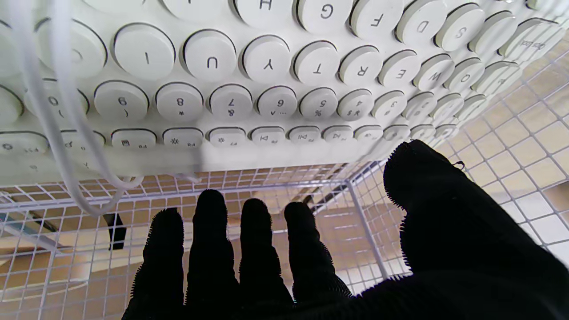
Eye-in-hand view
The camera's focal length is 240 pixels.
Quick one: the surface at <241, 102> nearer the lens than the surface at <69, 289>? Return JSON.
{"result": true}
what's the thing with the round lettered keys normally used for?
it's used for typing letters and numbers into a computer or similar device.
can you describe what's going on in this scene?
a white keyboard with round keys shows upside down across the top of the view, with a white cable hanging at the left. a black hand-like gripper with its fingers spread reaches in from the bottom. white wire mesh surrounds the area, with a tan surface visible through it.
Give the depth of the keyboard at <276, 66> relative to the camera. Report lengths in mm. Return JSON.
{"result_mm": 84}
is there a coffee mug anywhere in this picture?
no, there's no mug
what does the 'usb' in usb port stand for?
universal serial bus
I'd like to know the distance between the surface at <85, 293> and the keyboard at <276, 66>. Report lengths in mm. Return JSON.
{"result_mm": 399}
